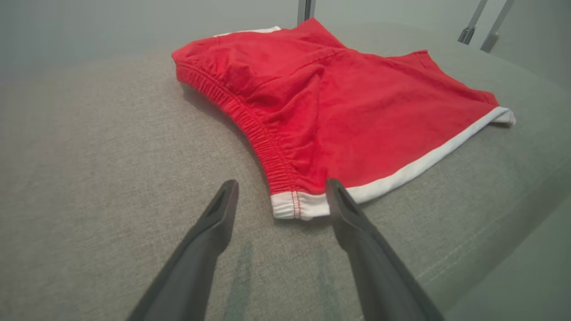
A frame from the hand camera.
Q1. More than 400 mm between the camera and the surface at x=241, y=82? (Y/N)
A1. N

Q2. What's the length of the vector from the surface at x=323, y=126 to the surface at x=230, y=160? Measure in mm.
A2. 83

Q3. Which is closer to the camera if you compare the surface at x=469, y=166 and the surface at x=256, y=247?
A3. surface at x=256, y=247

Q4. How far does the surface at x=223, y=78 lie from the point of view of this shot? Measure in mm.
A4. 179

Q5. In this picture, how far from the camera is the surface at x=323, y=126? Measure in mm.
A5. 190

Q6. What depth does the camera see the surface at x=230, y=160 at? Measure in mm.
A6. 174

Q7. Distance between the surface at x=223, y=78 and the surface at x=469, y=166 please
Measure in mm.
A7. 235

